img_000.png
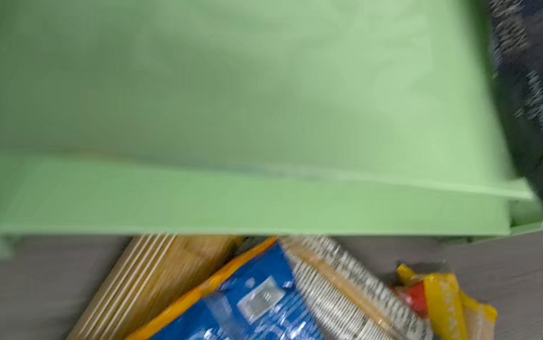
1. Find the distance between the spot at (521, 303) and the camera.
579 mm
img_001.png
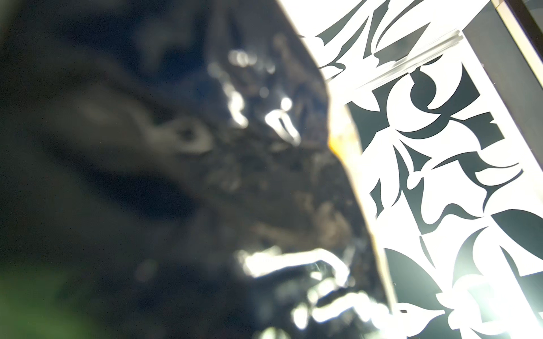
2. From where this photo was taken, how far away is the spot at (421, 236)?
587 mm
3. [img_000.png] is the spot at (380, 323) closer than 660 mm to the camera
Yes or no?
yes
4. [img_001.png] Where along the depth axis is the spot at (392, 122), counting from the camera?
617 mm
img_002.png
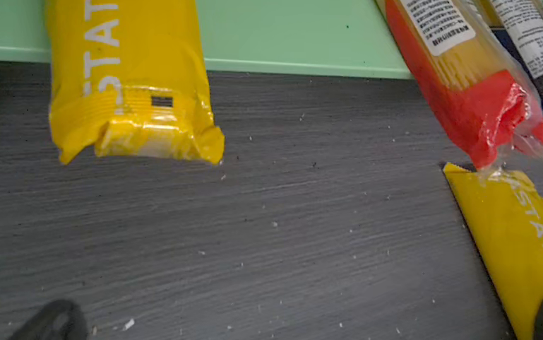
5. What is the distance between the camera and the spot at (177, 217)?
366 mm
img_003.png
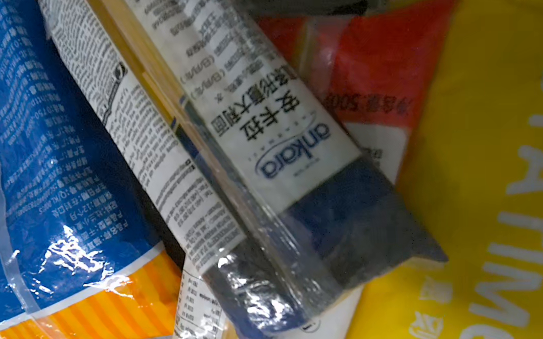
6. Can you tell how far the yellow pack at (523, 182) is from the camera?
140 mm
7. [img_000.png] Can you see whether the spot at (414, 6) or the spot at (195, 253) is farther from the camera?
the spot at (195, 253)
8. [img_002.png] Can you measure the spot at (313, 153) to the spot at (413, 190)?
105 mm
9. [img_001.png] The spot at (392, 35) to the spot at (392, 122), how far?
263 mm
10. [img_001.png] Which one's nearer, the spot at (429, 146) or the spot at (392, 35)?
the spot at (392, 35)
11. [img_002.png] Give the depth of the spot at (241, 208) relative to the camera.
387 mm
